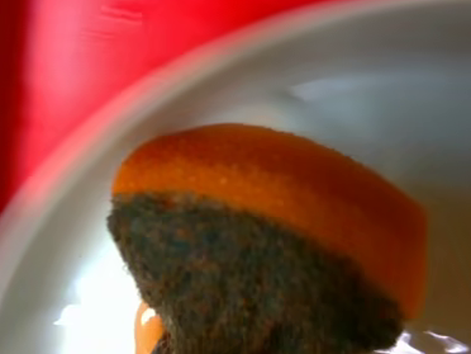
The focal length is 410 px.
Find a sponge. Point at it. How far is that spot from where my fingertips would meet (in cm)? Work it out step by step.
Where the fingertips would meet: at (199, 348), depth ≈ 9.5 cm
Sponge: at (271, 240), depth ≈ 8.2 cm
Ahead = object depth − fingertip depth = 8.2 − 9.5 = -1.3 cm
Right of the fingertips ≈ 1.5 cm
Down from the fingertips ≈ -2.6 cm
Straight-line distance = √(ahead² + right² + down²) = √((-1.3)² + 1.5² + (-2.6)²) = 3.3 cm
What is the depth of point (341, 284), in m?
0.087
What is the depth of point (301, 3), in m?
0.076
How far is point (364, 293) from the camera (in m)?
0.089
